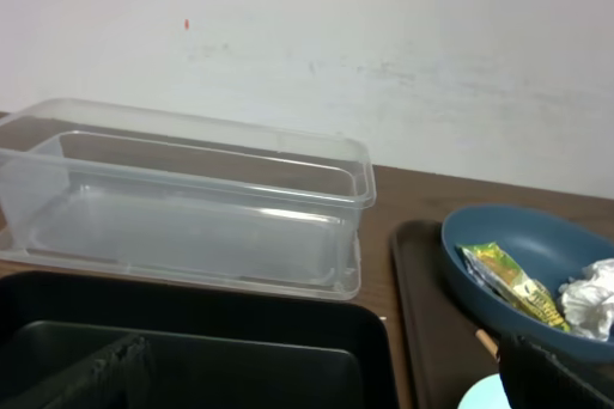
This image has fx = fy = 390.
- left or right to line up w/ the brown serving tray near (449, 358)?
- I'm going with right.
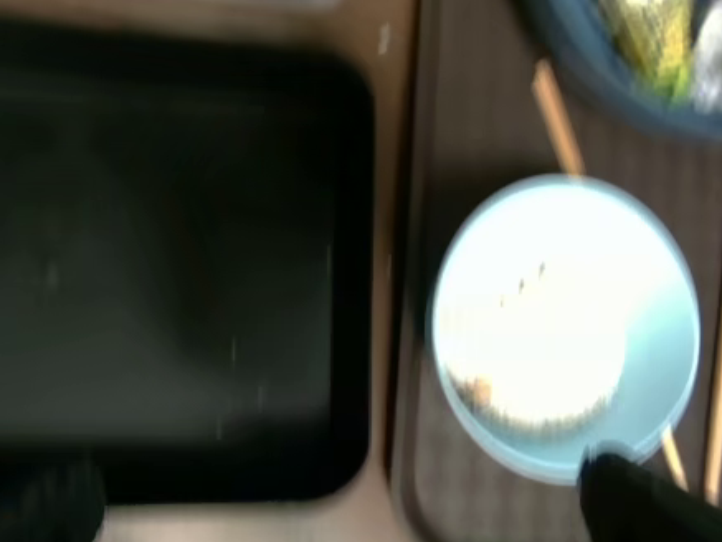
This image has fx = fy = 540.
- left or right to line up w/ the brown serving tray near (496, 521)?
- I'm going with right.
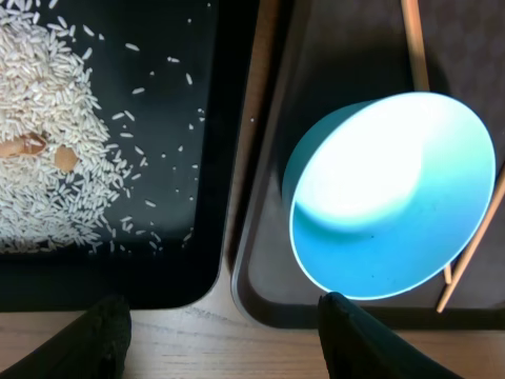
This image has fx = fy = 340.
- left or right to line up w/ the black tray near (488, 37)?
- I'm going with right.
